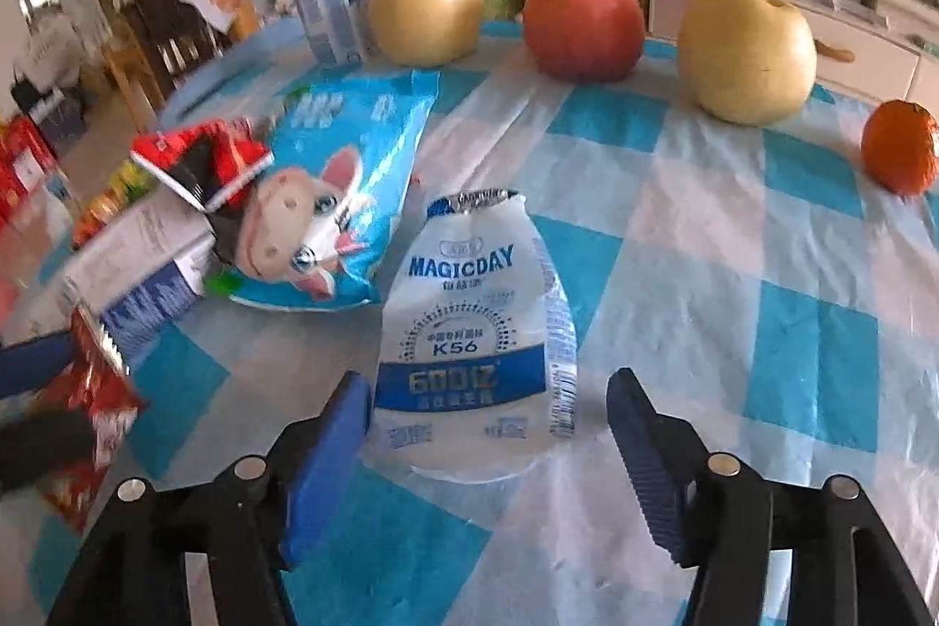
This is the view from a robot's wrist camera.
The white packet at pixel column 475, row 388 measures 5.4 cm across.
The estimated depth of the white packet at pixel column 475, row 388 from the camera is 10.8 cm.
